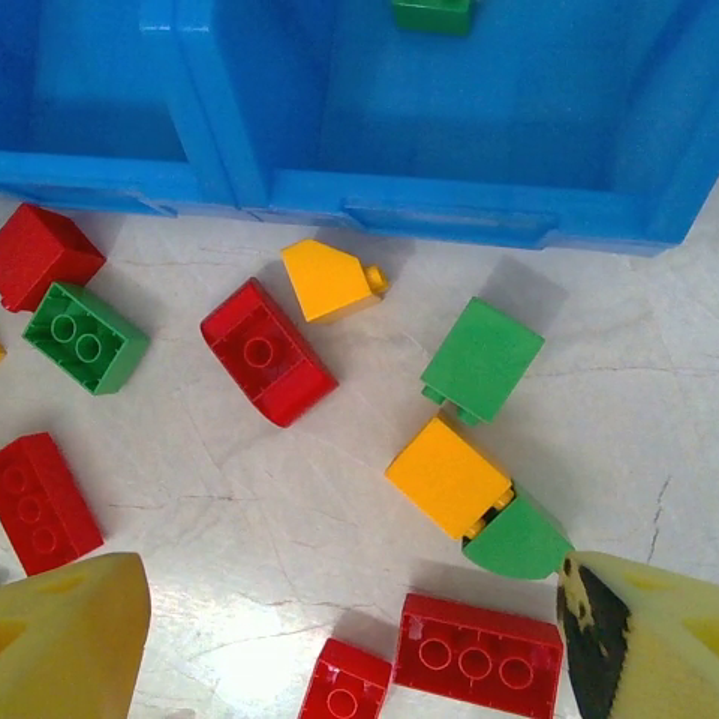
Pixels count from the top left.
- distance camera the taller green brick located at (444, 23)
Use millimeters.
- around 245 mm
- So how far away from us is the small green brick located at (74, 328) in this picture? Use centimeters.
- around 27.1 cm
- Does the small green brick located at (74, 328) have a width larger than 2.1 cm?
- yes
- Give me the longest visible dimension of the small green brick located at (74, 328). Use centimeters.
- around 5.2 cm
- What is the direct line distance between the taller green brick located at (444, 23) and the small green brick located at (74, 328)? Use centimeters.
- around 21.1 cm
